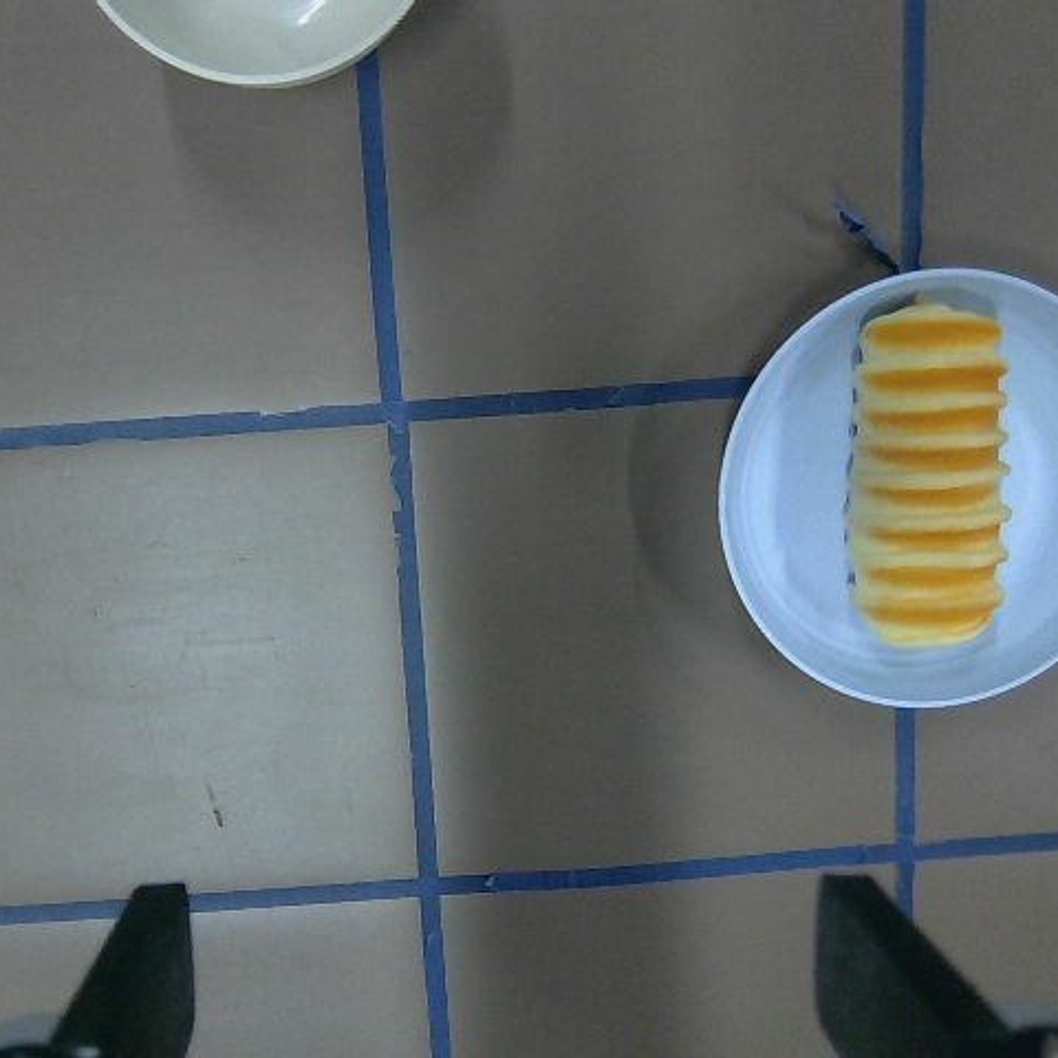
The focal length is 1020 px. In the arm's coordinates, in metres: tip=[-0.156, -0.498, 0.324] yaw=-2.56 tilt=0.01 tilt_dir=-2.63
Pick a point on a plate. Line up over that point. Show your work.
Plate: at (787, 508)
Where the gripper would land: (439, 573)
Offset right in the image ≈ 0.166 m
Offset up in the image ≈ 0.029 m
Image right, in the arm's axes = (cos(yaw), sin(yaw)) = (cos(-2.56), sin(-2.56)) = (-0.836, -0.549)
Image up, in the arm's axes = (-sin(yaw), cos(yaw)) = (0.549, -0.836)
Move = offset right * image right + offset up * image up = 0.166 * (-0.836, -0.549) + 0.029 * (0.549, -0.836) = (-0.123, -0.115) m
New position = tip + move = (-0.156, -0.498) + (-0.123, -0.115) = (-0.279, -0.613) m
Length of the move = sqrt((-0.123)^2 + (-0.115)^2) = 0.168 m
Lined up before the move (within 0.02 m)? 0.168 >= 0.02, so no
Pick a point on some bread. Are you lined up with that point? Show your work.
Bread: at (931, 508)
Where the gripper would land: (439, 573)
Offset right in the image ≈ 0.212 m
Offset up in the image ≈ 0.032 m
Image right, in the arm's axes = (cos(yaw), sin(yaw)) = (cos(-2.56), sin(-2.56)) = (-0.836, -0.549)
Image up, in the arm's axes = (-sin(yaw), cos(yaw)) = (0.549, -0.836)
Move = offset right * image right + offset up * image up = 0.212 * (-0.836, -0.549) + 0.032 * (0.549, -0.836) = (-0.160, -0.143) m
New position = tip + move = (-0.156, -0.498) + (-0.160, -0.143) = (-0.316, -0.641) m
Length of the move = sqrt((-0.160)^2 + (-0.143)^2) = 0.215 m
Lined up (within 0.02 m)? 0.215 >= 0.02, so no
